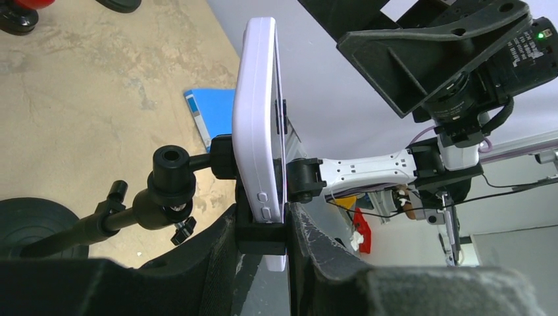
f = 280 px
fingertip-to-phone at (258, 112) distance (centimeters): 7
